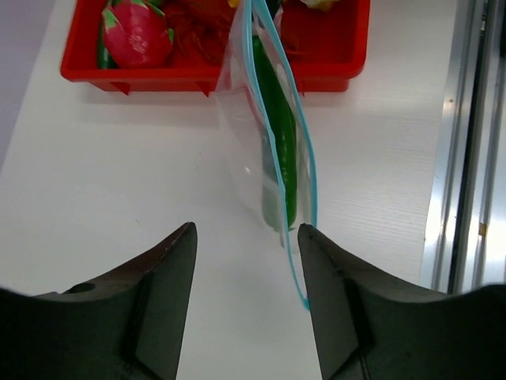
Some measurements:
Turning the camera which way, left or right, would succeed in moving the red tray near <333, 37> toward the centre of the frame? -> right
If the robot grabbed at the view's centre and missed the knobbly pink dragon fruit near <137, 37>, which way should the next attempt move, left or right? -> left
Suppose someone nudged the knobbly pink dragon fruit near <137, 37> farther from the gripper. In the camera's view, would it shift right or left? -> left
